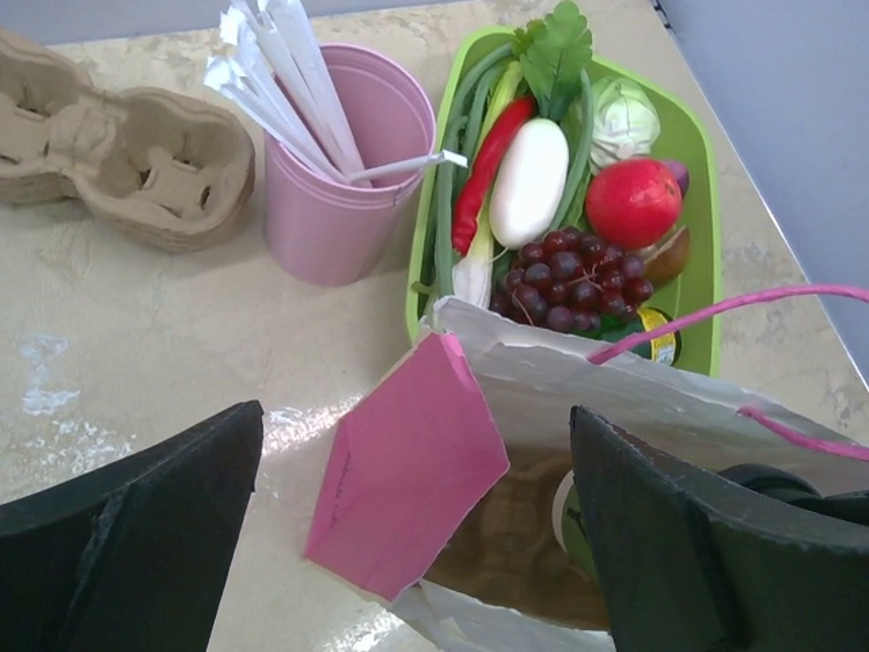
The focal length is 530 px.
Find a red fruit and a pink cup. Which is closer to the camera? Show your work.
Red fruit: at (634, 196), depth: about 43.8 cm
Pink cup: at (327, 227), depth: about 34.7 cm
Comparison: 34.7 < 43.8
Closer: pink cup
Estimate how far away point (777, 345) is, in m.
0.590
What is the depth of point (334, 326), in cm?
44.0
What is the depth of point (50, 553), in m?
0.067
